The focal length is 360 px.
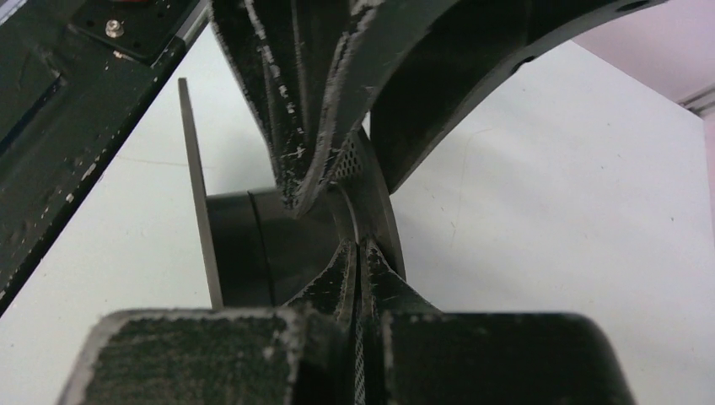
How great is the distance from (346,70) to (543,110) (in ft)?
1.548

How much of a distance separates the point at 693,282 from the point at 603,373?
1.983 ft

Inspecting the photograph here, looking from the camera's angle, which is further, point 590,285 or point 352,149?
point 590,285

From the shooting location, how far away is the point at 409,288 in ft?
0.302

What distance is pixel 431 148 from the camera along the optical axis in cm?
14.5

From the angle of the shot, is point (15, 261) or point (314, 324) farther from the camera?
point (15, 261)

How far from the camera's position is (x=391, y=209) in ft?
0.436

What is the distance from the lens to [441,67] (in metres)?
0.131

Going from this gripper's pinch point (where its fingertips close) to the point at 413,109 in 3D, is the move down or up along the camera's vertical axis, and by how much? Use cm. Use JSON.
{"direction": "up", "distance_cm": 5.5}

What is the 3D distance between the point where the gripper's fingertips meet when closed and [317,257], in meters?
0.033

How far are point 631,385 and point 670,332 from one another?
0.096 metres

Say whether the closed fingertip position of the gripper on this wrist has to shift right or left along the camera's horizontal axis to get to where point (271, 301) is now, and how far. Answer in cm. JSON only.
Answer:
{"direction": "left", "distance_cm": 4.0}

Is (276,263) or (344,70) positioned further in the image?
(276,263)

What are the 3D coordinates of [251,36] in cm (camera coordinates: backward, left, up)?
(-11.6, 3.5, 5.4)

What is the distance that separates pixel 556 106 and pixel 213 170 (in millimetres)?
441

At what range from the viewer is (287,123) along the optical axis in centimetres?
11.8

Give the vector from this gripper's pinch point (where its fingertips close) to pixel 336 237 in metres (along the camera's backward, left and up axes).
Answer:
(-0.027, 0.011, 0.001)

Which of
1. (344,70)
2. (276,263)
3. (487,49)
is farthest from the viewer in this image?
(276,263)

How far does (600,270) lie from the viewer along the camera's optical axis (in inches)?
16.57

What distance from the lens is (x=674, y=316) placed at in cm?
43.6

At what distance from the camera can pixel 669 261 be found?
1.517 feet

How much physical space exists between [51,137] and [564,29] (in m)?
0.349

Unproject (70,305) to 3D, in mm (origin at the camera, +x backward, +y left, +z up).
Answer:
(-254, 206, -72)

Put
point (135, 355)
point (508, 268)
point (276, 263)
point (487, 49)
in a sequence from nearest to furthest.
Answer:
1. point (135, 355)
2. point (487, 49)
3. point (276, 263)
4. point (508, 268)

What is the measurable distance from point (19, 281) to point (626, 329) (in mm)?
568

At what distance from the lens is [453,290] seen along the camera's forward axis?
35.3 cm

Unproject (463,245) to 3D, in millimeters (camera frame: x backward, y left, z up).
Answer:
(-372, -105, -43)
